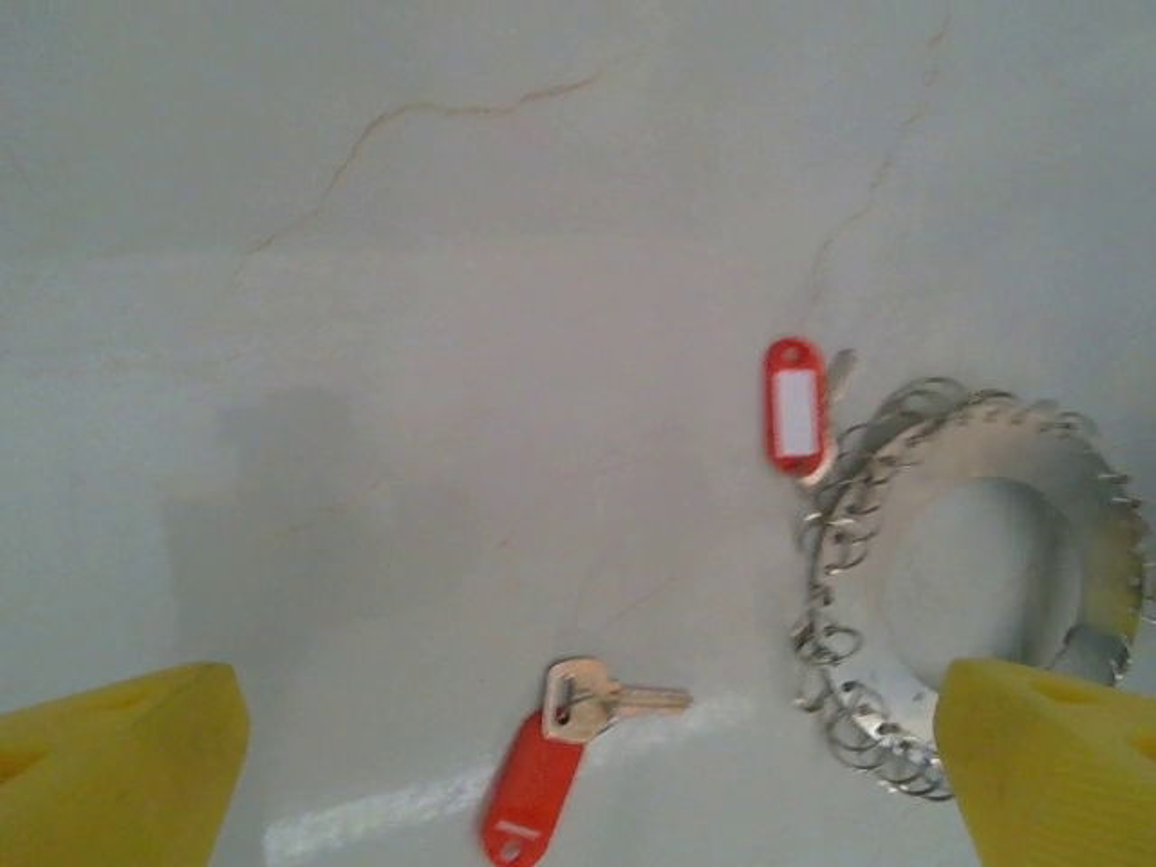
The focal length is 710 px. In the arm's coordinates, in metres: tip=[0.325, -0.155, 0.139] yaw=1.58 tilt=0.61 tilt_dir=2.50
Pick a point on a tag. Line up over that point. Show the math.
Tag: at (792, 403)
Spot straight below the gripper: (426, 566)
Gap right in the image ~ 0.126 m
Gap up in the image ~ 0.049 m
Image right, in the arm's axes = (cos(yaw), sin(yaw)) = (cos(1.58), sin(1.58)) = (-0.009, 1.000)
Image up, in the arm's axes = (-sin(yaw), cos(yaw)) = (-1.000, -0.009)
Move = gap right * image right + gap up * image up = 0.126 * (-0.009, 1.000) + 0.049 * (-1.000, -0.009) = (-0.050, 0.126) m
New position = tip + move = (0.325, -0.155) + (-0.050, 0.126) = (0.275, -0.029) m
Distance to move = sqrt((-0.050)**2 + 0.126**2) = 0.136 m
Lined up already (within 0.02 m)? 0.136 >= 0.02, so no
